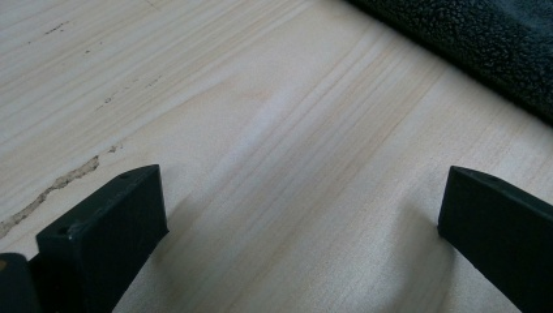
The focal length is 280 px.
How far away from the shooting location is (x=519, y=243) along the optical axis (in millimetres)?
63

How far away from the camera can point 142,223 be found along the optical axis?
0.241 ft

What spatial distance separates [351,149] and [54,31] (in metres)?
0.158

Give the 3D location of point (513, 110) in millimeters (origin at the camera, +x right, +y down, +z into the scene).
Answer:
(103, -20, 122)

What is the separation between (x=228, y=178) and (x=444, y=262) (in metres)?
0.080

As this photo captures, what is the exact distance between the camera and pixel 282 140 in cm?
11.5

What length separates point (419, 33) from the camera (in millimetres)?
135

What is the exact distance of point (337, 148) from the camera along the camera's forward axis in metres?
0.113

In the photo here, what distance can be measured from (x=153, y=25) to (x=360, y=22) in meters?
0.107

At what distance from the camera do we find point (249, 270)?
3.65 inches

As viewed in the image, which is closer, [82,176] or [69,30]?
[82,176]

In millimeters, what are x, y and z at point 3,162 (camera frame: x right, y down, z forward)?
(-107, 2, 110)

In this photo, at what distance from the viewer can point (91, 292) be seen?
56 mm

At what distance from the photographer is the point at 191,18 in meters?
0.147

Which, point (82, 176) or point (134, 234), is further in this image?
point (82, 176)

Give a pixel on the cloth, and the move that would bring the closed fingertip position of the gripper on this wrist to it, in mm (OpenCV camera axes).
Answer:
[483,44], offset (78, -55, 6)

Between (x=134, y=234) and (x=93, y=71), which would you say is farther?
(x=93, y=71)

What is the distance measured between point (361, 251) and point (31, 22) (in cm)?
19.2
